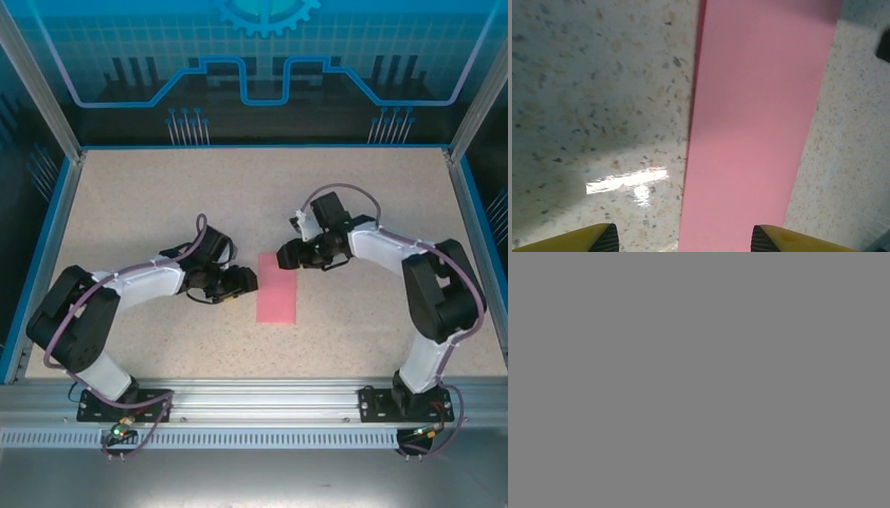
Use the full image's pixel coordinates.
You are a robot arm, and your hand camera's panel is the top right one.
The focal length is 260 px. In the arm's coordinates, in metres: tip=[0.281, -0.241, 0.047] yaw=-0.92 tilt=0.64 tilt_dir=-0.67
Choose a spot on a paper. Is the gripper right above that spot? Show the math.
Paper: at (759, 117)
Spot straight below the gripper: (640, 195)
Offset right in the image ≈ 0.080 m
Offset up in the image ≈ 0.028 m
Image right, in the arm's axes = (cos(yaw), sin(yaw)) = (cos(-0.92), sin(-0.92)) = (0.606, -0.796)
Image up, in the arm's axes = (-sin(yaw), cos(yaw)) = (0.796, 0.606)
Move = offset right × image right + offset up × image up = 0.080 × (0.606, -0.796) + 0.028 × (0.796, 0.606) = (0.071, -0.047) m
New position = tip + move = (0.281, -0.241) + (0.071, -0.047) = (0.352, -0.288) m
Distance to move = √(0.071² + (-0.047)²) = 0.085 m
Lined up (within 0.02 m)? 0.085 ≥ 0.02, so no
